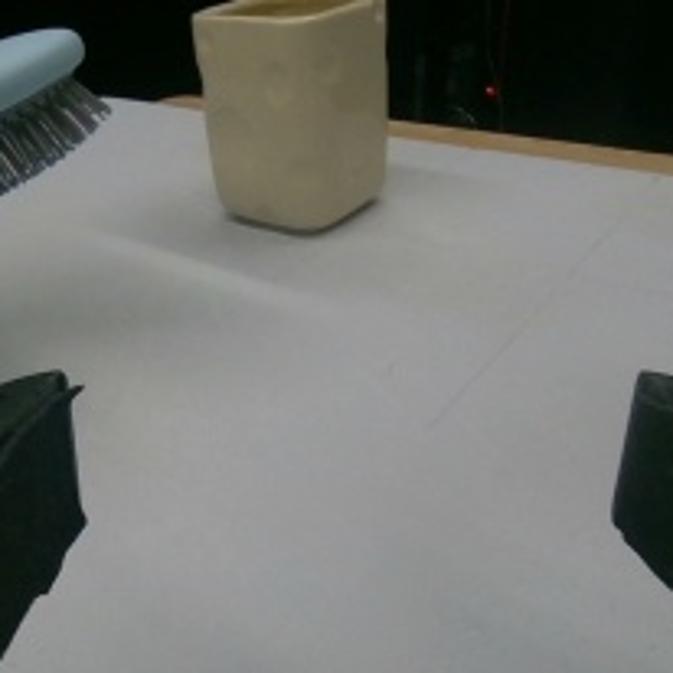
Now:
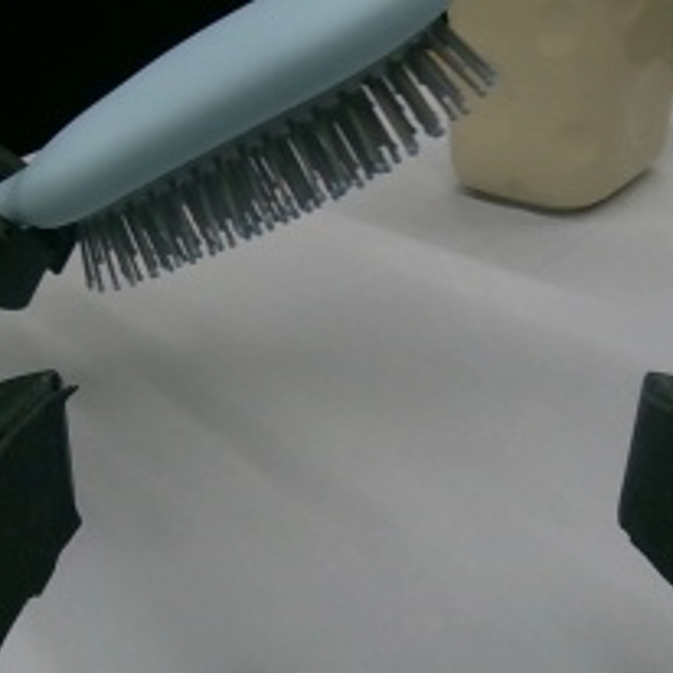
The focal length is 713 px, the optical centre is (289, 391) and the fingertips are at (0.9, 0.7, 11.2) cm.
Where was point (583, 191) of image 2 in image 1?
[315, 214]
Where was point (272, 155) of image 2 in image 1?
out of view
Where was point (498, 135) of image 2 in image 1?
[245, 169]
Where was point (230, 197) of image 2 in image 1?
out of view
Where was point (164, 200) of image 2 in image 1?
out of view
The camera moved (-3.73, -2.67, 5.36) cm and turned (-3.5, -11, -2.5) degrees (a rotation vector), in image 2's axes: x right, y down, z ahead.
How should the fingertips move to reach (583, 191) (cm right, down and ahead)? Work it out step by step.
Match in image 1: (315, 214)
Lens distortion: small
Corrected for the turn = (315, 214) rotated by (3.5, 11, 2.5) degrees = (466, 166)
Shift in x = 466 − 583 = -117 px
Pixels from centre = 466 − 289 = 177 px
Depth = (focal length × move right − pixels from centre × move ahead) ÷ shift = (713 × (-3.73) − 177 × 5.36) ÷ (-117) = (-2659.49 − 948.72) ÷ (-117) = -3608.21 ÷ (-117) = 30.8 cm
Right of the camera = (x − centre x) × depth ÷ focal length = (583 − 289) × 30.8 ÷ 713 = 12.7 cm
Down from the camera = (y − centre y) × depth ÷ focal length = (191 − 391) × 30.8 ÷ 713 = -8.6 cm
From the fingertips = (right, down, depth) − fingertips = (12.7, -8.6, 30.8) − (0.9, 0.7, 11.2) = (11.8, -9.3, 19.6) cm
Between the fingers? no
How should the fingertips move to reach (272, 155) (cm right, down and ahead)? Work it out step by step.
Match in image 1: out of view, so can't triangulate
Estimated depth ≈ 16.5 cm
Right of the camera = (x − centre x) × depth ÷ focal length = (272 − 289) × 16.5 ÷ 713 = -0.4 cm
Down from the camera = (y − centre y) × depth ÷ focal length = (155 − 391) × 16.5 ÷ 713 = -5.5 cm
From the fingertips = (right, down, depth) − fingertips = (-0.4, -5.5, 16.5) − (0.9, 0.7, 11.2) = (-1.3, -6.2, 5.3) cm
Between the fingers? no
